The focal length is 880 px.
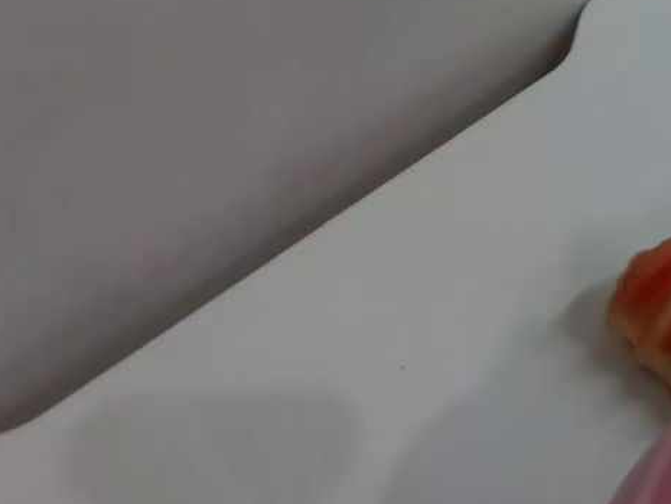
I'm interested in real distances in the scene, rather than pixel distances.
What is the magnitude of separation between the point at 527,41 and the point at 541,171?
0.282 ft

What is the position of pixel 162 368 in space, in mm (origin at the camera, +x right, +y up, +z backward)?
(-70, -47, -357)

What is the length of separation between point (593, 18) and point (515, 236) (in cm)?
15.0

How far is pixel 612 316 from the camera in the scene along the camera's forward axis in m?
0.352

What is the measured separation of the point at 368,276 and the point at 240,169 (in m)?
0.071

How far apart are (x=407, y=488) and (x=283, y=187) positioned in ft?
0.476

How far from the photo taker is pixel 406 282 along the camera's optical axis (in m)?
0.377

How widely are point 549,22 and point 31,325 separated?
29.5 centimetres

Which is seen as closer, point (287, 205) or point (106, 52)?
point (106, 52)

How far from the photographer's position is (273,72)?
0.337 m

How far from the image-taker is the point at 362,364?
0.355 meters

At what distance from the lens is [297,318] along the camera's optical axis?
0.368 metres

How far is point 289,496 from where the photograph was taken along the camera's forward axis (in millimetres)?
327

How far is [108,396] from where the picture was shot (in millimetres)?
351

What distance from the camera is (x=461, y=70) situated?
1.418 ft

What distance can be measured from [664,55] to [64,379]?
330mm

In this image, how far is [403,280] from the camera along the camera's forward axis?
1.237ft

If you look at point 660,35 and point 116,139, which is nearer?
point 116,139

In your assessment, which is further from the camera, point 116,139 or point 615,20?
point 615,20

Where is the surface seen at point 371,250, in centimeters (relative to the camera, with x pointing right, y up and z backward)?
(1.6, 0.1, -38.6)

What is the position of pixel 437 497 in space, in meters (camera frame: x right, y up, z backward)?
(0.038, -0.090, -0.325)
